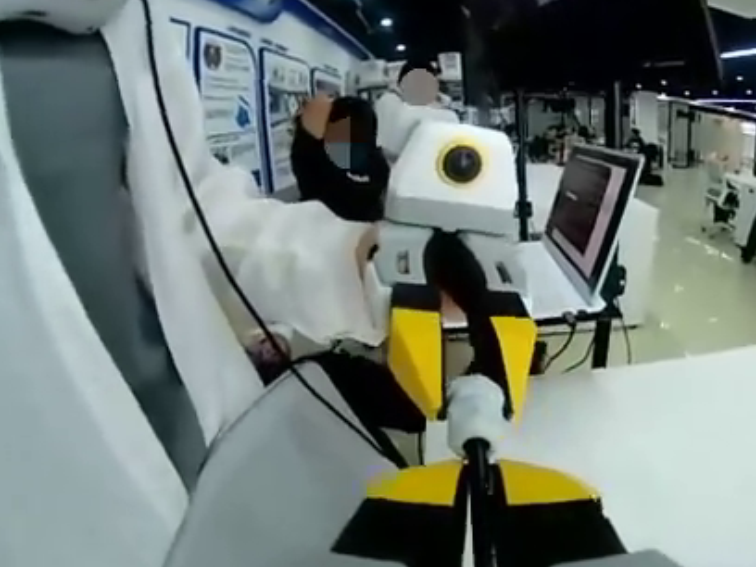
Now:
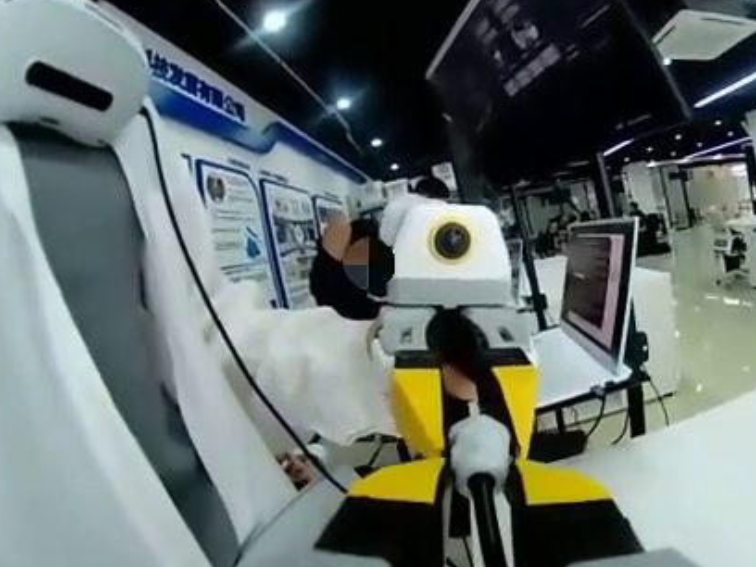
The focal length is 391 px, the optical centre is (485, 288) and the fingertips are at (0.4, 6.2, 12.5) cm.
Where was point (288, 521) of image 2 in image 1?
[255, 422]
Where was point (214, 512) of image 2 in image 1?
[182, 415]
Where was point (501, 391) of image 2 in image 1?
[497, 344]
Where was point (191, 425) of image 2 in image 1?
[165, 321]
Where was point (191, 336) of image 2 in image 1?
[171, 228]
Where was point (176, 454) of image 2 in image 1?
[148, 356]
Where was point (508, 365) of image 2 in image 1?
[506, 315]
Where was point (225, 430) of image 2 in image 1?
[198, 327]
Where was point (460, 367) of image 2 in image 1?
[453, 296]
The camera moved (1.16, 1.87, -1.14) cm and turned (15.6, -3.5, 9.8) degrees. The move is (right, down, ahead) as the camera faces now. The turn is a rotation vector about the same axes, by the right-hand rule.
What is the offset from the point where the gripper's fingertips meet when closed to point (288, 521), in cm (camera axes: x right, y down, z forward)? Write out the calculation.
Same point in image 1: (255, 422)
Lens distortion: too large to triangulate
Depth ≈ 25.1 cm
Right of the camera ≈ -16.4 cm
Down from the camera ≈ 19.3 cm
From the fingertips = (right, down, depth) - fingertips = (-16.4, 19.3, 25.1) - (0.4, 6.2, 12.5) = (-16.8, 13.1, 12.6) cm
Between the fingers? no
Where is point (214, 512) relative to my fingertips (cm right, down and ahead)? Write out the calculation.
Same point in image 1: (182, 415)
Lens distortion: too large to triangulate
Depth ≈ 19.0 cm
Right of the camera ≈ -19.0 cm
Down from the camera ≈ 15.7 cm
From the fingertips = (right, down, depth) - fingertips = (-19.0, 15.7, 19.0) - (0.4, 6.2, 12.5) = (-19.4, 9.5, 6.5) cm
Between the fingers? no
